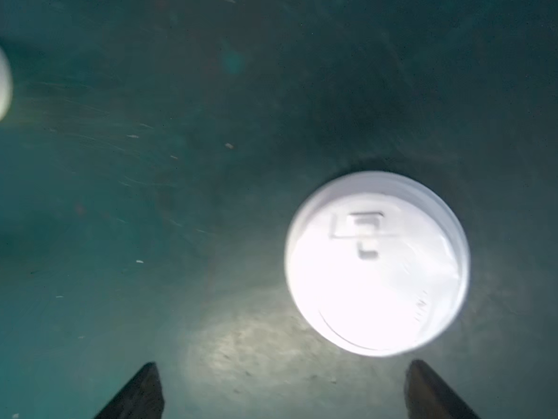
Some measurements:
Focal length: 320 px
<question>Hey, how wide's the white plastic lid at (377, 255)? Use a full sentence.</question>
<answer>Measured across, the white plastic lid at (377, 255) comes to 3.6 inches.</answer>
